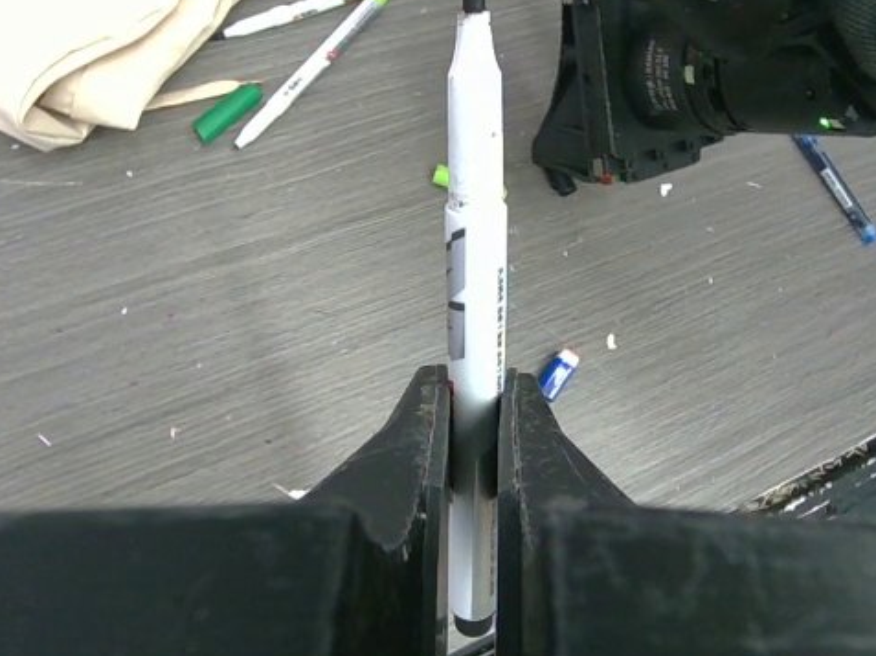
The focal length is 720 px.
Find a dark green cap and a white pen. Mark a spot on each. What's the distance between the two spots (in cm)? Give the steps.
Dark green cap: pixel (228, 114), depth ~ 38.3 cm
White pen: pixel (478, 226), depth ~ 11.1 cm
Difference across the image ~ 16.1 cm
Depth difference = 38.3 - 11.1 = 27.2 cm
Distance = sqrt(difference across the image**2 + depth difference**2) = sqrt(16.1**2 + 27.2**2) = 31.6 cm
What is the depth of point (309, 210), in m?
0.390
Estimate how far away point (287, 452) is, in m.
0.359
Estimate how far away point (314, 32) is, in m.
0.415
